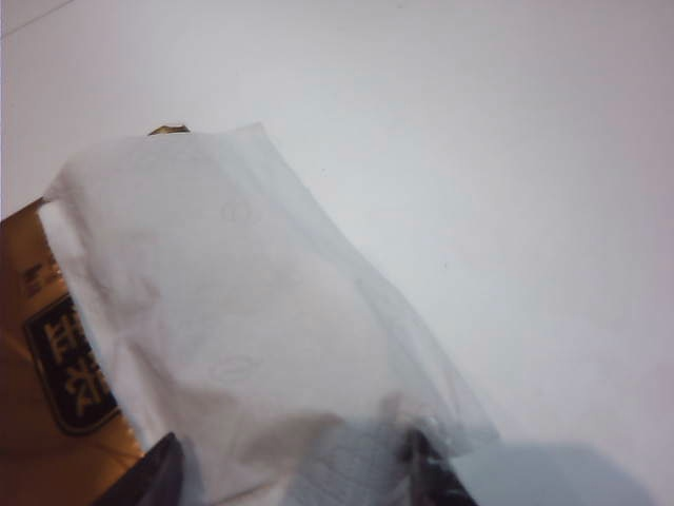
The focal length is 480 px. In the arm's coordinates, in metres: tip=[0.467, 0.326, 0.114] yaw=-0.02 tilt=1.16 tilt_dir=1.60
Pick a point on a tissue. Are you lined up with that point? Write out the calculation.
Tissue: at (243, 317)
Going straight down, the gripper lands at: (302, 443)
Error right in the image: about -0.016 m
Error up in the image: about 0.028 m
Image right, in the arm's axes = (cos(yaw), sin(yaw)) = (cos(-0.02), sin(-0.02)) = (1.000, -0.020)
Image up, in the arm's axes = (-sin(yaw), cos(yaw)) = (0.020, 1.000)
Move = error right * image right + error up * image up = -0.016 * (1.000, -0.020) + 0.028 * (0.020, 1.000) = (-0.015, 0.028) m
Target = tip + move = (0.467, 0.326) + (-0.015, 0.028) = (0.452, 0.354) m
Length of the move = sqrt((-0.015)^2 + 0.028^2) = 0.032 m
Lined up (within 0.02 m)? 0.032 >= 0.02, so no
